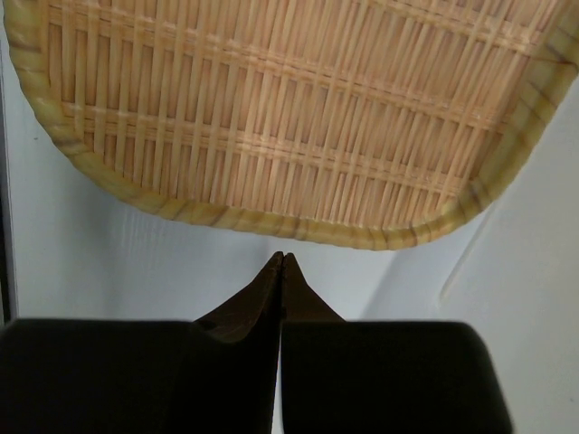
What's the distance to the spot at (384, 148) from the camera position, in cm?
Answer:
16.0
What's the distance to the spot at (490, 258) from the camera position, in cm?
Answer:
20.7
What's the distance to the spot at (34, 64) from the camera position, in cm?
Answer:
10.7
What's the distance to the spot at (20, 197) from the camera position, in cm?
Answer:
14.7
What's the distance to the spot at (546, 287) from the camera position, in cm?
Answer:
22.7
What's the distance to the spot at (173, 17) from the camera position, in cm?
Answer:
11.8
